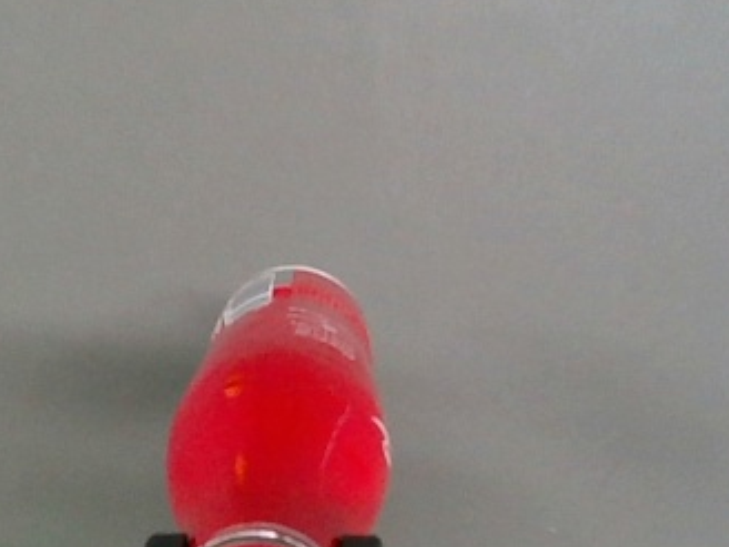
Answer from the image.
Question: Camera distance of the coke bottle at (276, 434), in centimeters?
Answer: Approx. 16.1 centimeters

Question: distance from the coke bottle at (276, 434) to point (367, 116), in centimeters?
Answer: Approx. 28.1 centimeters

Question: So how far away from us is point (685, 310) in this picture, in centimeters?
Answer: Approx. 44.9 centimeters

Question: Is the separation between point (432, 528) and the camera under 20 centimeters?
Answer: No

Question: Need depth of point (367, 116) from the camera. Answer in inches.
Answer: Approx. 16.6 inches

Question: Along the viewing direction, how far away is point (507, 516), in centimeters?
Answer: Approx. 47.1 centimeters

